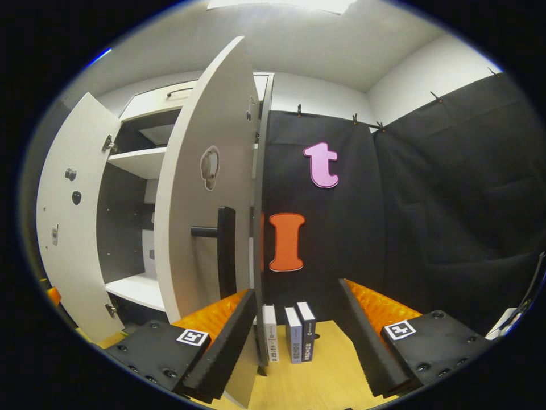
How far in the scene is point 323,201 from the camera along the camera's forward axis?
2.745ft

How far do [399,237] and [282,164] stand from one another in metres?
0.740

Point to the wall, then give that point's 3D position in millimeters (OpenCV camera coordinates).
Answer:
(436, 193), at (751, -66, 581)

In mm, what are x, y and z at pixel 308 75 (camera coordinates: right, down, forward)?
(371, -1751, 1594)

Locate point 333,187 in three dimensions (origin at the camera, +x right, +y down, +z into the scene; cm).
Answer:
(29.9, -9.9, 85.6)

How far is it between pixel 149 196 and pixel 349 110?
1932 mm

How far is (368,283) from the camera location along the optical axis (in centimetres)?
79.1

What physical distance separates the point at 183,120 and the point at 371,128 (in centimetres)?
124.6

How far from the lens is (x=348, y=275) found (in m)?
0.791

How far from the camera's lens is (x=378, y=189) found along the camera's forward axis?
881 millimetres

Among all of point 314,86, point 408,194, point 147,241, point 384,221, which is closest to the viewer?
point 147,241

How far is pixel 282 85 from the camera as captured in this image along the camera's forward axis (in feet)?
4.851

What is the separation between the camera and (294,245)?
0.770 meters

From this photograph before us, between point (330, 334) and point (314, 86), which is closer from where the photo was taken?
point (330, 334)

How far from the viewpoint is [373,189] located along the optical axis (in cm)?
87.8

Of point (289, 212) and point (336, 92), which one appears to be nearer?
point (289, 212)

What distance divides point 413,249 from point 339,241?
0.400 m

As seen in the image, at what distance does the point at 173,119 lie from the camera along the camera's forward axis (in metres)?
0.437
